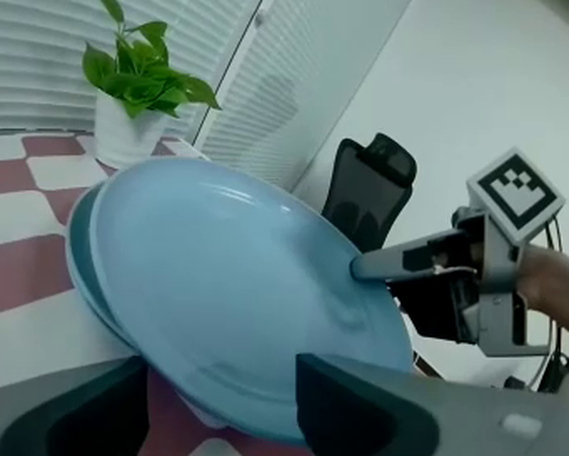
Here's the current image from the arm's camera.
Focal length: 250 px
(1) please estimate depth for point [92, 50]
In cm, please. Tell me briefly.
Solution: The range from the camera to point [92, 50] is 22.3 centimeters.
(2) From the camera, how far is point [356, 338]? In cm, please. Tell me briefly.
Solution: Point [356, 338] appears at a camera distance of 16.8 centimeters.
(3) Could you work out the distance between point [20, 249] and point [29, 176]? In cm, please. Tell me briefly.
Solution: Point [20, 249] and point [29, 176] are 12.0 centimeters apart.
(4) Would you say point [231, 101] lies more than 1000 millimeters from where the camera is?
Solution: no
